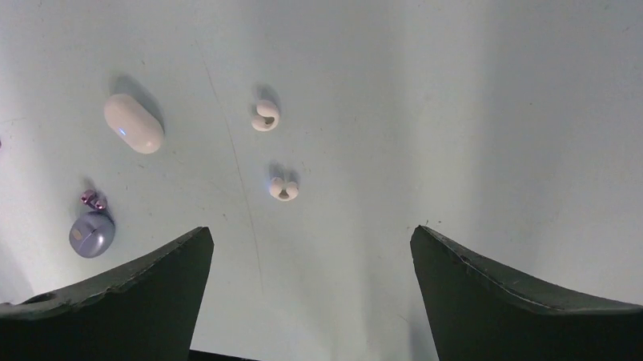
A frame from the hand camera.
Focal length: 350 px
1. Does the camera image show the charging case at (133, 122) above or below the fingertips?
above
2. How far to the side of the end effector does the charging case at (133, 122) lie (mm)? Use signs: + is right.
-172
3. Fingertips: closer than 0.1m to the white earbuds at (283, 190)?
no
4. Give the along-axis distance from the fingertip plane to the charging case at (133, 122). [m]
0.179
